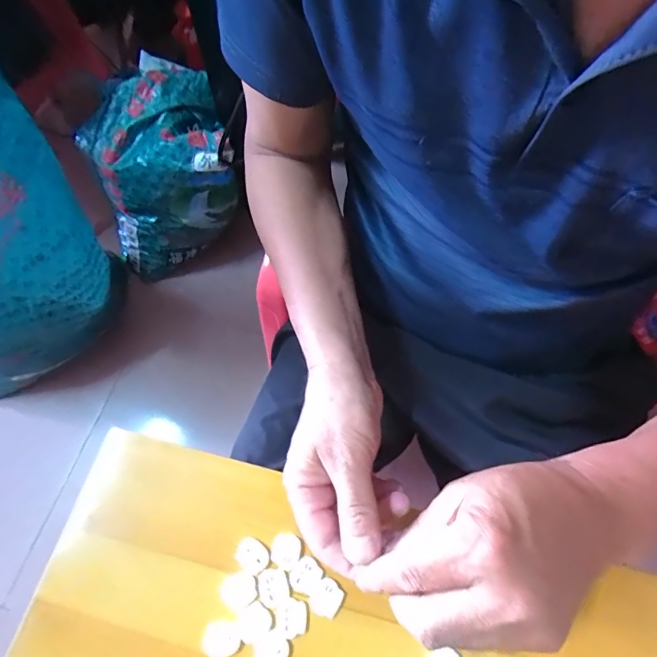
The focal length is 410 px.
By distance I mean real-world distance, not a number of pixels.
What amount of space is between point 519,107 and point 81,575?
0.40m

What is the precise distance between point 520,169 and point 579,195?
0.04 meters

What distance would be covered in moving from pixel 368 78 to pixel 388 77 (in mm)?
13

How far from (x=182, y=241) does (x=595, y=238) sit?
2.652 ft

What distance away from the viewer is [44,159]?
554 millimetres

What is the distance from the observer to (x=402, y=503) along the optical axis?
0.28 m

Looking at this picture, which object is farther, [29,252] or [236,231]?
[236,231]

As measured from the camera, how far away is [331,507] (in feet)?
0.89

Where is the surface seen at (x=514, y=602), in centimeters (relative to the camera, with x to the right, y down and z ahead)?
(8.4, 12.4, 18.7)

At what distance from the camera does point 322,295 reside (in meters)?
0.32

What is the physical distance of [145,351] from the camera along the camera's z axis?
0.96 m

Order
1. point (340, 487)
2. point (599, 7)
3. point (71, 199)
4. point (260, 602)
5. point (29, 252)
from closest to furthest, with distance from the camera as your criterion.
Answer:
1. point (599, 7)
2. point (340, 487)
3. point (260, 602)
4. point (29, 252)
5. point (71, 199)

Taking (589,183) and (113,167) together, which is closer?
(589,183)

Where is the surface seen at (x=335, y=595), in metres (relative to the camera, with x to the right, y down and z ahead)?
(0.005, 0.188, 0.291)

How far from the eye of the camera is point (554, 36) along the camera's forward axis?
0.578 ft

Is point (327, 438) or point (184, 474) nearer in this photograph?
point (327, 438)

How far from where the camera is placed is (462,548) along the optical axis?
0.20 meters

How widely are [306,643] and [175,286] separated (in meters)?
0.84

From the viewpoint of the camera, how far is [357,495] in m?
0.25

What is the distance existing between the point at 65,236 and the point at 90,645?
555 millimetres

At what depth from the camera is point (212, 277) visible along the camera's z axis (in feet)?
3.48

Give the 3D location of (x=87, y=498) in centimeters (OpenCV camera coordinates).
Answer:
(-17.7, 12.5, 30.4)

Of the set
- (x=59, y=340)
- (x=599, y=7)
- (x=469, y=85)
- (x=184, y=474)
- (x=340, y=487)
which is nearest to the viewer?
(x=599, y=7)
